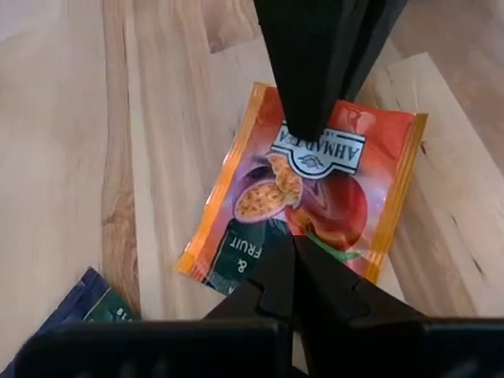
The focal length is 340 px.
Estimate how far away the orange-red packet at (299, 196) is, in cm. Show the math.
Physical size ≈ 6.6 cm
Edges: (221, 173), (395, 225)
Apparent size = √((395 - 221)² + (225 - 173)²) = 182 px
Depth = focal length · physical size / apparent size = 340 · 6.6 / 182 = 12.3 cm
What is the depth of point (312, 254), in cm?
8.8
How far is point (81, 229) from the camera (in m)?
0.142
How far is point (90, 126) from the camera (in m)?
0.165
